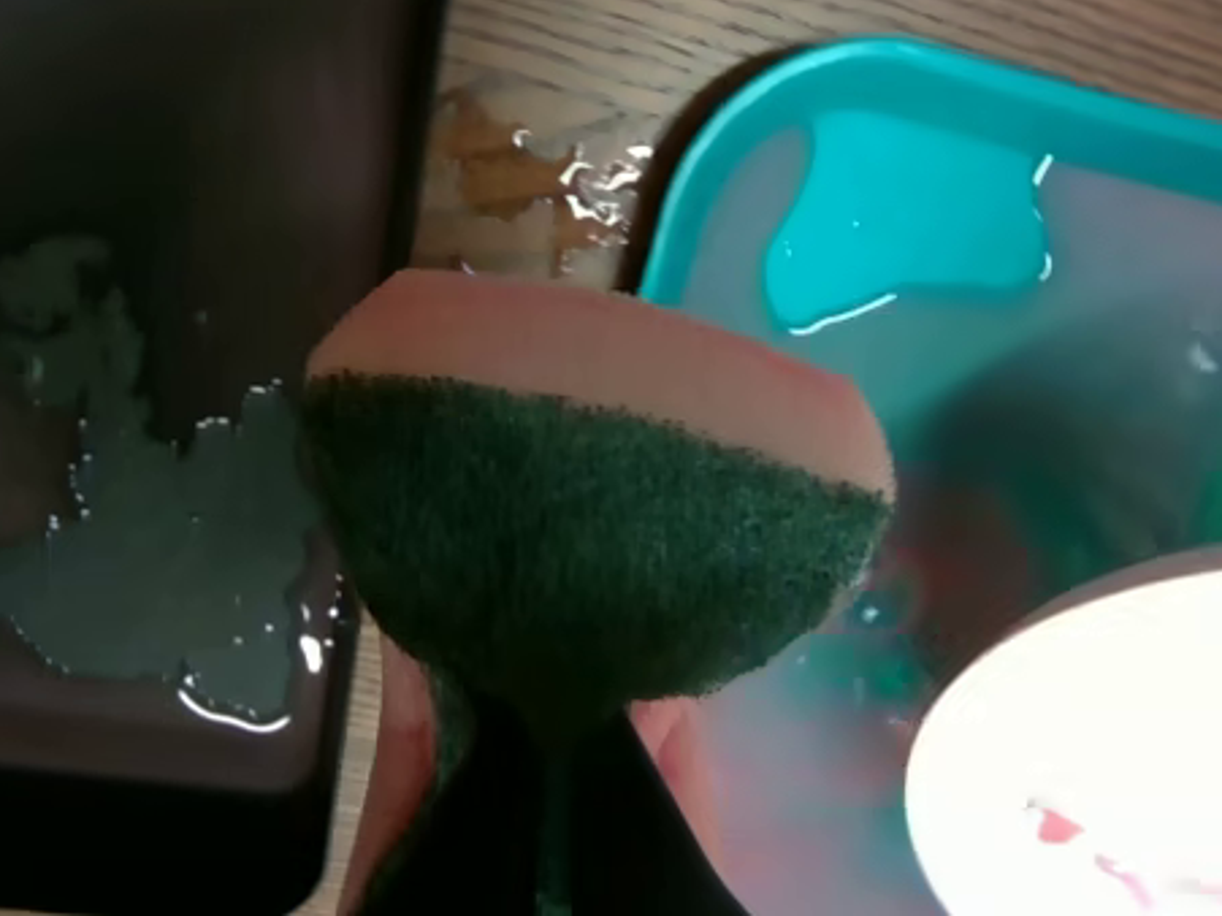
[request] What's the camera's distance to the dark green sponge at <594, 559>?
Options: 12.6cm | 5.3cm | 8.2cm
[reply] 8.2cm
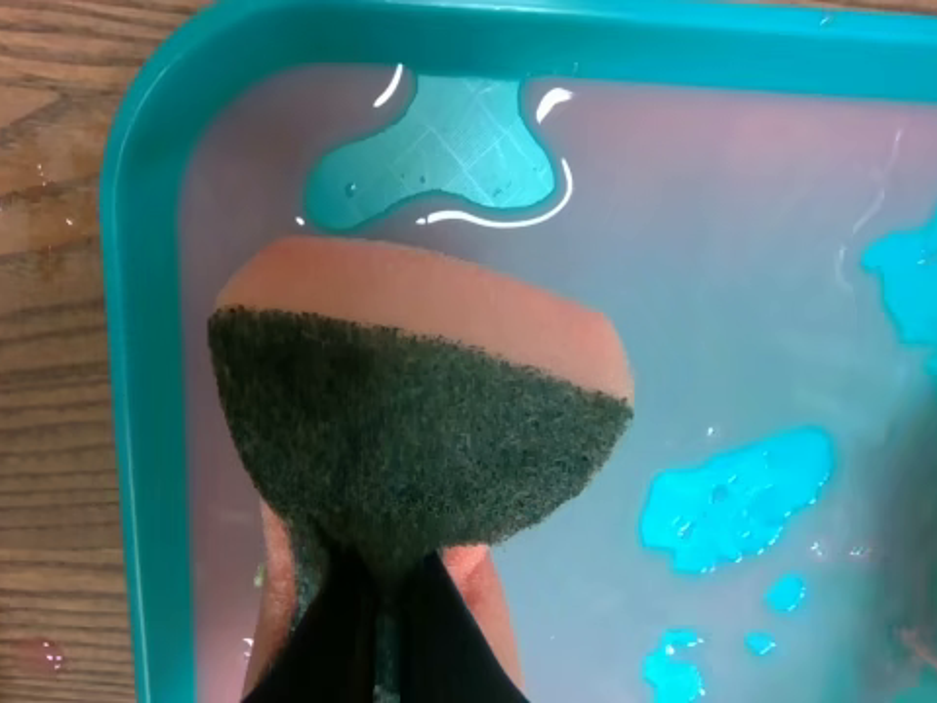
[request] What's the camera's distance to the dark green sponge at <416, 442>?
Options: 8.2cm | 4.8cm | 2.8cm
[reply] 8.2cm
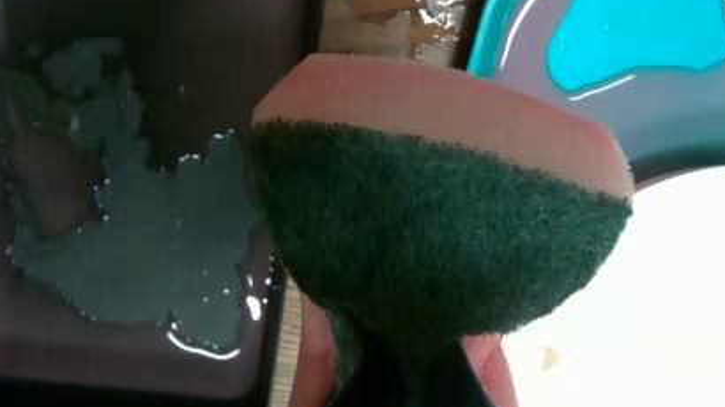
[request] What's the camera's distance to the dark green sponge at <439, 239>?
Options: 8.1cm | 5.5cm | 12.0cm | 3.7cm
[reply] 8.1cm
